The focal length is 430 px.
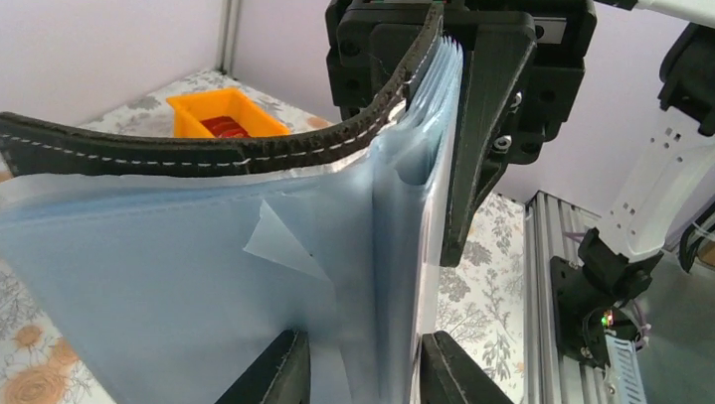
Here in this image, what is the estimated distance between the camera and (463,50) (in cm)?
14.9

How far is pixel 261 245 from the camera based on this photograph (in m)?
0.080

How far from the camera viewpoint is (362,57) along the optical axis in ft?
0.539

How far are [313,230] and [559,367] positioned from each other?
1.901 feet

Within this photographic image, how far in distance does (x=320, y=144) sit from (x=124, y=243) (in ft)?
0.132

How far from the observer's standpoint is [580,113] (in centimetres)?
78.8

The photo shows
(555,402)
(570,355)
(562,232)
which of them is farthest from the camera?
(562,232)

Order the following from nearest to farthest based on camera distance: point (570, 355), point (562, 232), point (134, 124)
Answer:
point (570, 355) → point (134, 124) → point (562, 232)

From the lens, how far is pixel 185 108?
0.632 metres

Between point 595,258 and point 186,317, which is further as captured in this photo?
point 595,258

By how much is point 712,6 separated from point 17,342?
60.6 cm

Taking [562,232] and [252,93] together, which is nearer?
[562,232]

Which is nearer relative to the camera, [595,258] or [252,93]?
[595,258]

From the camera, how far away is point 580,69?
0.538 feet

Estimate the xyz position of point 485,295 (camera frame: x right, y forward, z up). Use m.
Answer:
(0.182, 0.611, -0.133)

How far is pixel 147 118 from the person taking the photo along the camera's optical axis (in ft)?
2.278

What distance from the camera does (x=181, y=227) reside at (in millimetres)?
77

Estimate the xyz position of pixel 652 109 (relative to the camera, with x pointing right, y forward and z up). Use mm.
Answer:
(520, 748, 163)

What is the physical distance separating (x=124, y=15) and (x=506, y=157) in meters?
0.660

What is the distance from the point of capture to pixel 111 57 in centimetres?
64.1

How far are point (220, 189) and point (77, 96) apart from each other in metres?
0.675

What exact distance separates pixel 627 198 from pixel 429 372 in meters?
0.529

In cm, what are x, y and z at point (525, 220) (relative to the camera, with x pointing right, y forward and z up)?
(31.4, 80.4, -3.5)
